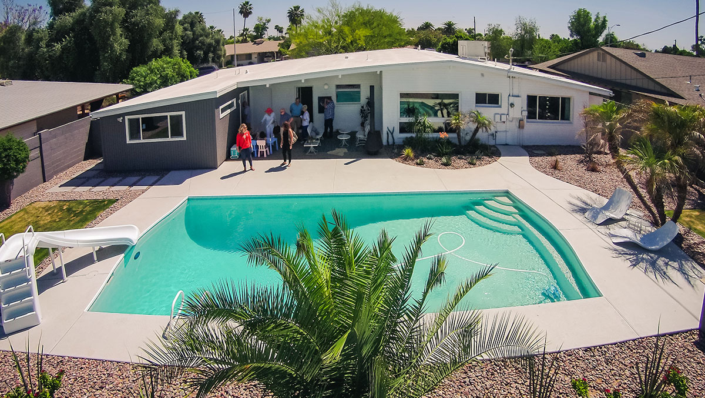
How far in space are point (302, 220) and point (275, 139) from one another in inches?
267

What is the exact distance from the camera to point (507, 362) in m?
6.98

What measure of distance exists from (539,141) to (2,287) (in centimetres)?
1740

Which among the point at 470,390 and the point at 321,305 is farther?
the point at 470,390

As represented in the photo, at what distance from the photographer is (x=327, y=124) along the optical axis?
20844 mm

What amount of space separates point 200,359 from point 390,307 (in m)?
1.91

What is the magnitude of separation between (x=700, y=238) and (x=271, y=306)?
10.2m

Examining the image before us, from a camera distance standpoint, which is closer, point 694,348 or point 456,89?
point 694,348

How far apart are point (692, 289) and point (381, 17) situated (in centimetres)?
5089

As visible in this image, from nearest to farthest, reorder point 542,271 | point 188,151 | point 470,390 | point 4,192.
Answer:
1. point 470,390
2. point 542,271
3. point 4,192
4. point 188,151

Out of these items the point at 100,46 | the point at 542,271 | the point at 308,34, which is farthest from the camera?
the point at 308,34

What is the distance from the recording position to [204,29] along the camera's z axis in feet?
184

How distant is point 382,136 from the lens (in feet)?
64.7

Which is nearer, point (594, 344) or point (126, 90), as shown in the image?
point (594, 344)

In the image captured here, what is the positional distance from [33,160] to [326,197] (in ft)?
30.2

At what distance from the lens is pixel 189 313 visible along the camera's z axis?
5250mm

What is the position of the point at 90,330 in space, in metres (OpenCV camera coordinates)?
(-4.12, 2.07, 8.09)

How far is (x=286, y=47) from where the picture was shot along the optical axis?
2955 inches

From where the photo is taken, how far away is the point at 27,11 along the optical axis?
52.2 meters

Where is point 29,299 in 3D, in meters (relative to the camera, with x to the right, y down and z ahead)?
(-5.13, 1.59, 8.17)

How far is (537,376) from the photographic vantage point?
550cm

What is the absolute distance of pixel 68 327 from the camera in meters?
8.22

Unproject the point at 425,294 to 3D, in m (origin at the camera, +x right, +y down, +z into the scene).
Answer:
(0.79, 1.04, 5.57)
